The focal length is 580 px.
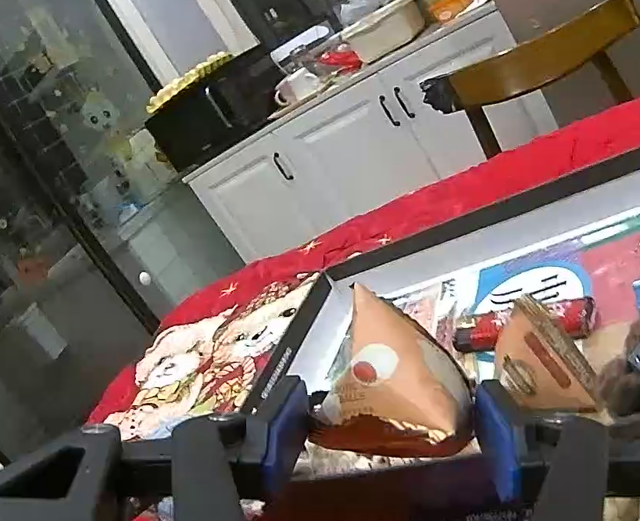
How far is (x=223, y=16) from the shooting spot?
2.248 meters

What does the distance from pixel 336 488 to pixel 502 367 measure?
92 millimetres

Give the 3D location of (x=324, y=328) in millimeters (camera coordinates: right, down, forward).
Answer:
(3, 50, 436)

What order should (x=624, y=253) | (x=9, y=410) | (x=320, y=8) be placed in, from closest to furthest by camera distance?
(x=624, y=253)
(x=9, y=410)
(x=320, y=8)

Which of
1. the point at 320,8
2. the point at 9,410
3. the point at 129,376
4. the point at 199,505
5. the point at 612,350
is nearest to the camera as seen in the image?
the point at 199,505

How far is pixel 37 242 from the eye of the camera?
1790 mm

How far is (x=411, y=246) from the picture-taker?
423 millimetres

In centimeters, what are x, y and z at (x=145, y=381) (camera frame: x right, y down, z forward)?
(-19.7, 13.4, 62.5)

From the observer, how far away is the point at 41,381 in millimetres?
1640

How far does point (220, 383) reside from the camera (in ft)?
1.659

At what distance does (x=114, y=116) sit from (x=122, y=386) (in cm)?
185.1

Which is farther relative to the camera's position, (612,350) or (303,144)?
(303,144)

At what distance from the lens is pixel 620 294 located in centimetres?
27.7

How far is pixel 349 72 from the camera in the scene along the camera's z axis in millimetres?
1924

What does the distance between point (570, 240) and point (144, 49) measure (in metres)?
2.423

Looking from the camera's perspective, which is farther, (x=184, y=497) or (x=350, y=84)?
(x=350, y=84)

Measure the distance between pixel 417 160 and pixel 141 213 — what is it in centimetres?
109.5

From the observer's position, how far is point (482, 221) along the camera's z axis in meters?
0.391

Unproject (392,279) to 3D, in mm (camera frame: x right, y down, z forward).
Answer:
(54, 14, 436)

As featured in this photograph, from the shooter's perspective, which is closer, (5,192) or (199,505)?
(199,505)

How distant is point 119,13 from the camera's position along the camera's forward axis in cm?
232.1

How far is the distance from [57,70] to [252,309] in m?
1.892

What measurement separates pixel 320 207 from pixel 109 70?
1110 mm
